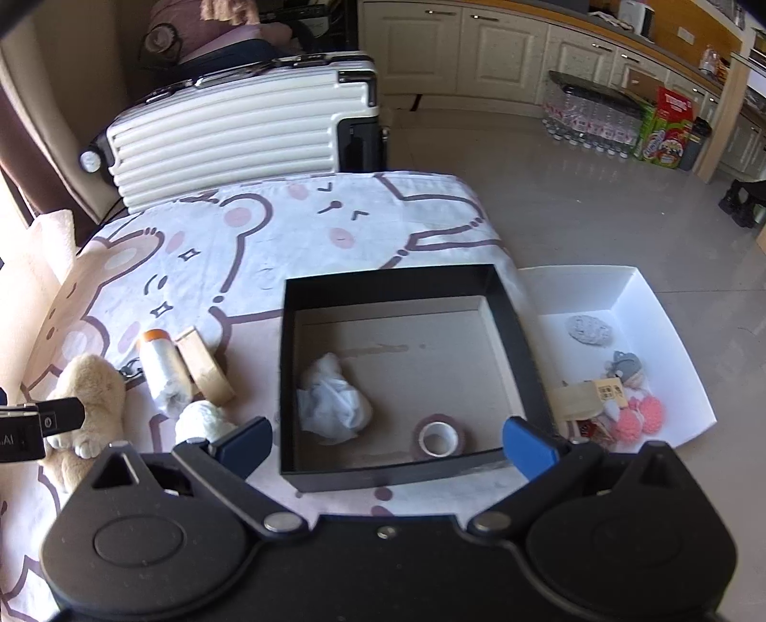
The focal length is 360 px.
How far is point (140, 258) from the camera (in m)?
0.451
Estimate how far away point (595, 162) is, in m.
1.053
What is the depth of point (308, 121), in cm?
47.2
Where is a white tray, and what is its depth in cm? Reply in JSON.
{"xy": [661, 311], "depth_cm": 47.2}
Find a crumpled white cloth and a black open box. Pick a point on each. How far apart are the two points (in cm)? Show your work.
Crumpled white cloth: at (333, 402), depth: about 26.9 cm
Black open box: at (508, 306), depth: about 31.0 cm
Difference in the image plane: about 16.9 cm
Depth difference = 31.0 - 26.9 = 4.1 cm
Distance = sqrt(difference in the image plane^2 + depth difference^2) = sqrt(16.9^2 + 4.1^2) = 17.4 cm
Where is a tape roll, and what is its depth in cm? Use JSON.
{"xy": [439, 438], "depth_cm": 28.7}
